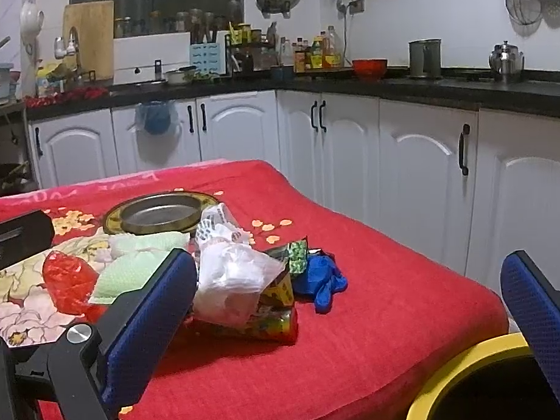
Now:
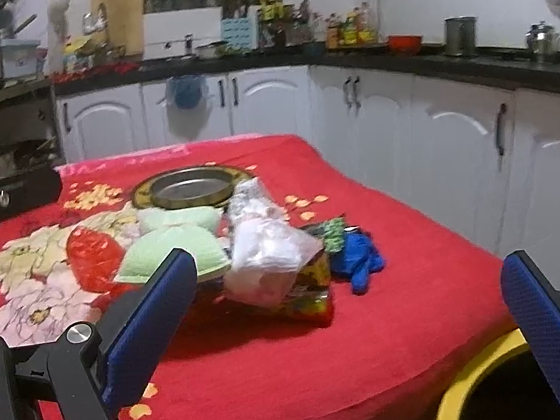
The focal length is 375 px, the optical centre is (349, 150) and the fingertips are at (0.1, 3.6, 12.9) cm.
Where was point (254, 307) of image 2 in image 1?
[221, 327]
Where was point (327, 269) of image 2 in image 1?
[290, 290]
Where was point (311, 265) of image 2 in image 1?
[274, 286]
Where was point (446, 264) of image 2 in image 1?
[408, 284]
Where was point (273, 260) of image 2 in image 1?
[237, 281]
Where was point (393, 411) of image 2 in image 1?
out of view
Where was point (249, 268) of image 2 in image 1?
[215, 289]
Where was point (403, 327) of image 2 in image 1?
[367, 344]
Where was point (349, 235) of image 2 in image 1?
[312, 257]
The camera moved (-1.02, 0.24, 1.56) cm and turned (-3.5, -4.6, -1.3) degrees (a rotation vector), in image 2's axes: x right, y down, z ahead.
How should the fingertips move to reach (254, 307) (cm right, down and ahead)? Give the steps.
Same point in image 1: (221, 327)
Lens distortion: too large to triangulate
Depth by eye: about 28.3 cm
Right of the camera: about -7.9 cm
Down from the camera: about 13.0 cm
Offset = (right, down, depth) - fingertips = (-7.9, 13.0, 28.3) - (0.1, 3.6, 12.9) = (-8.0, 9.4, 15.4) cm
Would the fingertips close on that exact spot? no
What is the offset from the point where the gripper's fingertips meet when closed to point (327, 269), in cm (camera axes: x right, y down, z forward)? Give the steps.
Same point in image 1: (290, 290)
Lens distortion: small
Without the rotation = (290, 290) rotated by (3.5, 4.6, 1.3) degrees = (319, 262)
Shift in x = 319 - 327 = -8 px, too small to triangulate
Depth by eye: about 32.5 cm
Right of the camera: about -2.0 cm
Down from the camera: about 10.7 cm
Offset = (right, down, depth) - fingertips = (-2.0, 10.7, 32.5) - (0.1, 3.6, 12.9) = (-2.1, 7.1, 19.6) cm
Would the fingertips close on that exact spot? no
